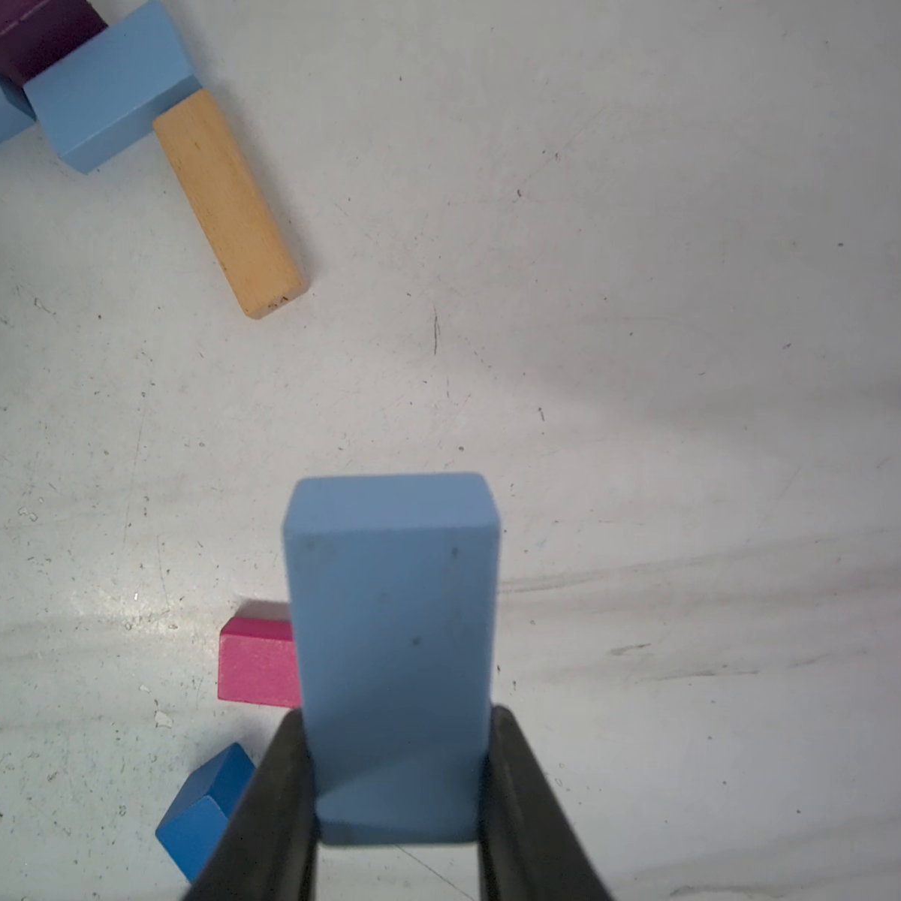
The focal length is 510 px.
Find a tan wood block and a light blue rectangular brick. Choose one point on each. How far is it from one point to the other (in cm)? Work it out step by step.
Tan wood block: pixel (204, 155), depth ≈ 18.7 cm
Light blue rectangular brick: pixel (99, 98), depth ≈ 18.7 cm
Difference in the image plane ≈ 4.3 cm
Depth difference = 18.7 - 18.7 = 0.0 cm
Distance = sqrt(difference in the image plane^2 + depth difference^2) = sqrt(4.3^2 + 0.0^2) = 4.3 cm
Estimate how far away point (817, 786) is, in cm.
21.4
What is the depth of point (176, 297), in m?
0.208
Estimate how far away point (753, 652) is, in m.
0.210
